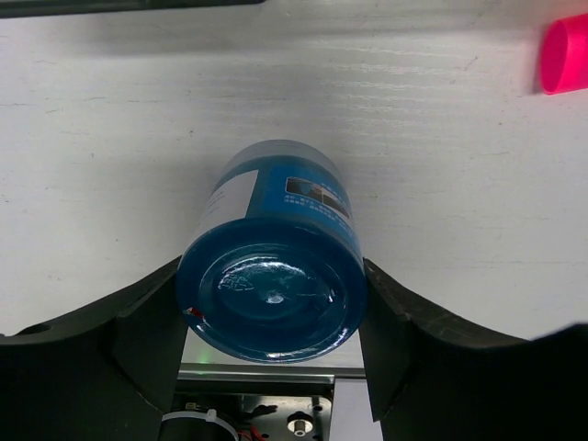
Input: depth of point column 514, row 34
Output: 13.7 cm from the camera.
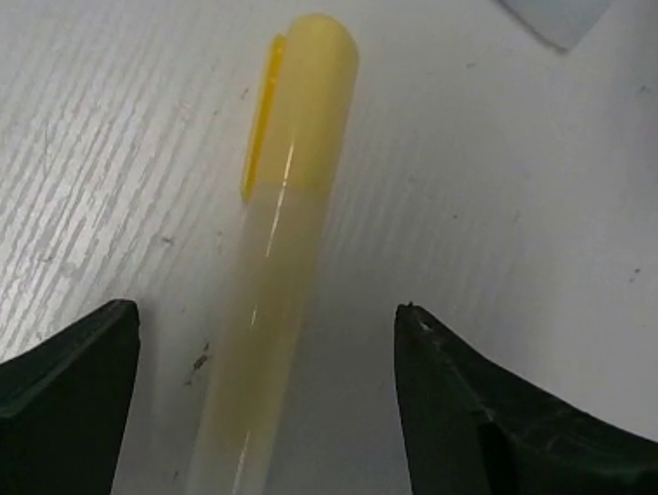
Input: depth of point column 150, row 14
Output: 16.3 cm from the camera.
